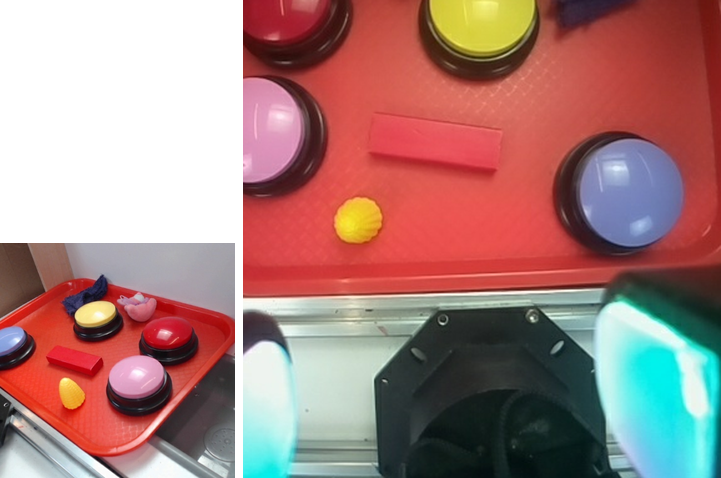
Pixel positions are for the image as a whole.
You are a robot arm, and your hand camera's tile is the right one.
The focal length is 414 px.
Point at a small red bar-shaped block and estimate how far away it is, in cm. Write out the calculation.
Position in the image: (436, 143)
Edges: (369, 133), (500, 151)
Apparent span = √((500 − 369)² + (151 − 133)²) = 132 px
True span ≈ 9.0 cm
Depth = focal length × true span / apparent span = 414 × 9.0 / 132 = 28.2 cm
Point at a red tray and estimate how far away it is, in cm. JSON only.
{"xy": [448, 260], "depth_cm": 29.4}
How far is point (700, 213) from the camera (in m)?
0.30
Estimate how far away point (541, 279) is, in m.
0.28
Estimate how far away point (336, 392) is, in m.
0.28
